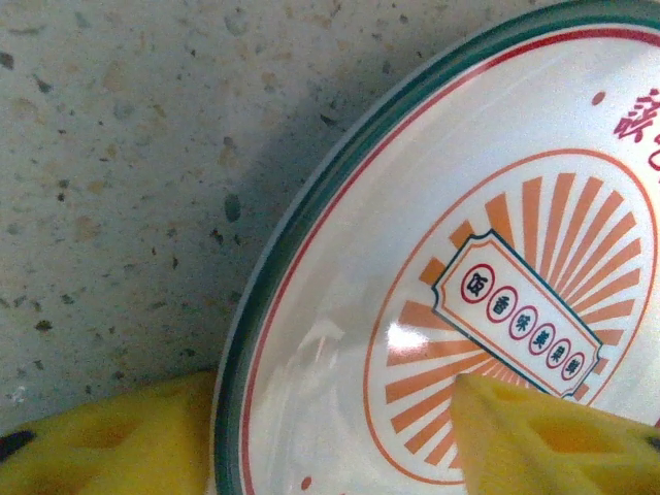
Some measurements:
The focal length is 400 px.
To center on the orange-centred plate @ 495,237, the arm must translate right.
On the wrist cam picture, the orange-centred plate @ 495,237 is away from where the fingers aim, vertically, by three centimetres up.
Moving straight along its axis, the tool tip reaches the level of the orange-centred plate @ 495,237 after three centimetres.
